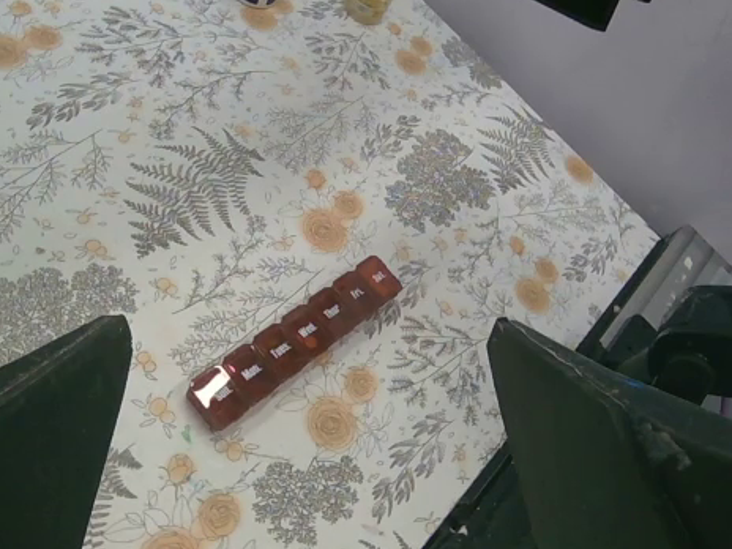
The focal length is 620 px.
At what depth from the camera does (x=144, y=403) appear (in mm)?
413

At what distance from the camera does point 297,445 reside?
44.6cm

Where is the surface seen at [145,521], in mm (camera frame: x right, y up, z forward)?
(-138, -155, 380)

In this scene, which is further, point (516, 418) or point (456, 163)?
point (456, 163)

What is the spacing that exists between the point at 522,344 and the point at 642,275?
642 millimetres

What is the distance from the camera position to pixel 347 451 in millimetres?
461

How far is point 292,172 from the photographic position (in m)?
0.56

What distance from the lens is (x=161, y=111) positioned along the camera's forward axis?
0.53 meters

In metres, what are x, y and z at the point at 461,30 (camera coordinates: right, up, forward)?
(0.125, 0.321, 0.817)

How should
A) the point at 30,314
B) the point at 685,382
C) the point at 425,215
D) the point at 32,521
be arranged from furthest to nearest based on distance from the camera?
the point at 425,215 → the point at 685,382 → the point at 30,314 → the point at 32,521

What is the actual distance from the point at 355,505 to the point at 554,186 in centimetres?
44.0

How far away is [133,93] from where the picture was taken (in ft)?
1.74

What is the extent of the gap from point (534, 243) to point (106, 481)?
1.526ft

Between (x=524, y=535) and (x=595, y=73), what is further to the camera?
(x=595, y=73)

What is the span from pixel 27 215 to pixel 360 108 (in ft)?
1.13

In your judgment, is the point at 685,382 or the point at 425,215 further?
the point at 425,215

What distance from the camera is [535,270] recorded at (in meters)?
0.64

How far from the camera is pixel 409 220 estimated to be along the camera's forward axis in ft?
1.96

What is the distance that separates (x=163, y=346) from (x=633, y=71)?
604 millimetres

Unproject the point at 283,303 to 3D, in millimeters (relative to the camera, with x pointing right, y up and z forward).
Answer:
(-67, -23, 495)

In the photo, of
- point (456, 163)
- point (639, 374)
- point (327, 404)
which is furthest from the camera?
point (456, 163)

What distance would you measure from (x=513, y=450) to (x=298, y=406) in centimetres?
33.7

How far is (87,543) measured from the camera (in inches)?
14.18
